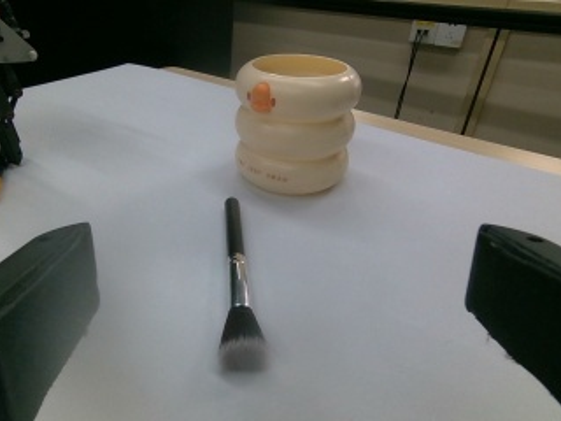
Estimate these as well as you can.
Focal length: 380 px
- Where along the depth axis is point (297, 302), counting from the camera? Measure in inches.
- 9.0 inches.
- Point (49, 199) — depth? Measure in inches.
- 11.9 inches.
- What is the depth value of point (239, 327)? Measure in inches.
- 7.5 inches.
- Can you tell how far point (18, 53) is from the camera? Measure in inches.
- 10.9 inches.
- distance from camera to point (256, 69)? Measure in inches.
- 12.7 inches.
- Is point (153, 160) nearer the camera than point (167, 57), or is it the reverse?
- Point (153, 160).
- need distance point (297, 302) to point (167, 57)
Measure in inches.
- 47.6 inches.
